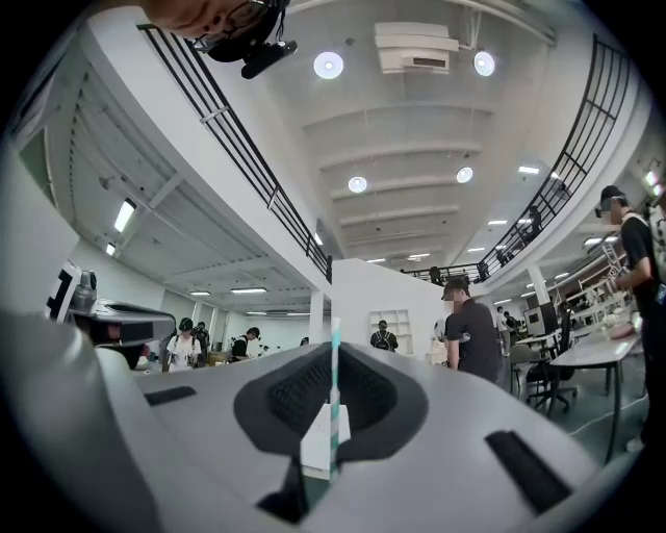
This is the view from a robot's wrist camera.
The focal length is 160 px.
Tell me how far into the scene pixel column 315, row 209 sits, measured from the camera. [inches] Roughly 192.9in from the viewpoint.
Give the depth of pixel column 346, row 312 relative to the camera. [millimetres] I'd say 4461mm.
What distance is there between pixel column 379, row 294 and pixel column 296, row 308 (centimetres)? About 397.5cm.
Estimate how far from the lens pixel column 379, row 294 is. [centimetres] It's 443.3cm away.
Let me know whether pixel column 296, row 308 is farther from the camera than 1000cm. no
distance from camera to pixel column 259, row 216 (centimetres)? Close to 201.7cm.
